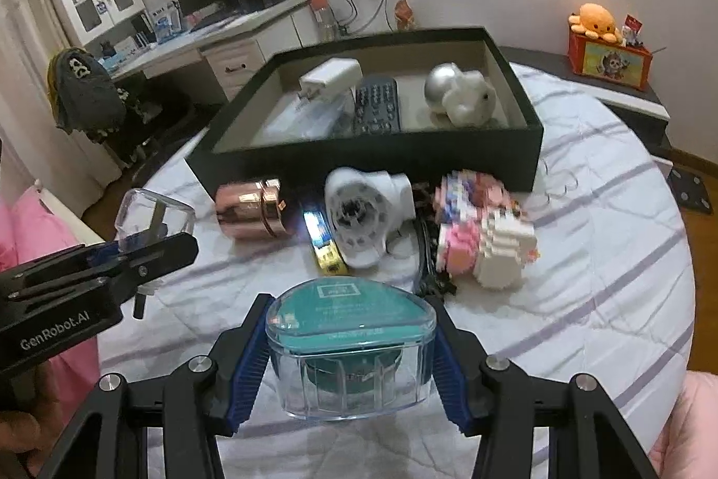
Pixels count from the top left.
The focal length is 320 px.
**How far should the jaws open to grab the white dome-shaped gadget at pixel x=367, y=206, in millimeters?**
55

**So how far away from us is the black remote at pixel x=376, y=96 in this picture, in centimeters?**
30.4

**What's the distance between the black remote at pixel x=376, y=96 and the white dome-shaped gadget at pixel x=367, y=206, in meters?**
0.160

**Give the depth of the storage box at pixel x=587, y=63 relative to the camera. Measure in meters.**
0.804

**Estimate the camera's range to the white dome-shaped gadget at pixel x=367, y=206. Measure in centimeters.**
19.6

